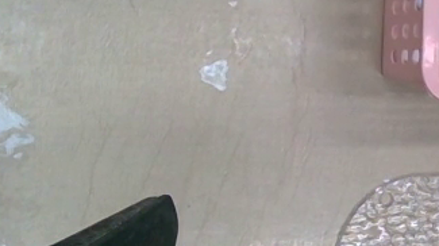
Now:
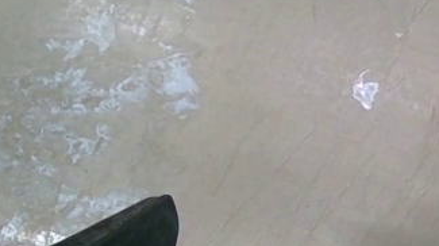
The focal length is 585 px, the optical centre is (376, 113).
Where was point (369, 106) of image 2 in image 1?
[223, 86]
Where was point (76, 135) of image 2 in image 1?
out of view
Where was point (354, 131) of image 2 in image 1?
[215, 117]
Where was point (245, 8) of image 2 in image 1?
[50, 20]
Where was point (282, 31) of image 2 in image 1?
[102, 33]
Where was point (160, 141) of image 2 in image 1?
[0, 188]
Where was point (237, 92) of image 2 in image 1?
[71, 112]
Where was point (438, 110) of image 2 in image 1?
[298, 70]
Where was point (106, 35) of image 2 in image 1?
out of view
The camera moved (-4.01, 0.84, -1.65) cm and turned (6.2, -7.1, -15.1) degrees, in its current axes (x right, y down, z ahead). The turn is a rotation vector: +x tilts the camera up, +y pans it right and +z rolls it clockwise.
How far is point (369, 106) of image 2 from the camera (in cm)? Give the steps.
Match in image 1: (223, 86)
Lens distortion: small
With the camera's turn undone = (223, 86) rotated by (-6.2, 7.1, 15.1) degrees = (302, 120)
Disparity in x = 302 - 369 = -67 px
Pixels from centre = 302 - 376 = -74 px
Depth = (focal length * move right - pixels from centre * move ahead) / disparity = (585 * (-4.01) - (-74) * (-1.65)) / (-67) = (-2345.85 - 122.1) / (-67) = -2467.95 / (-67) = 36.8 cm
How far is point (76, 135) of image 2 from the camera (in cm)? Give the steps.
Match in image 1: out of view, so can't triangulate
Estimated depth ≈ 32.0 cm
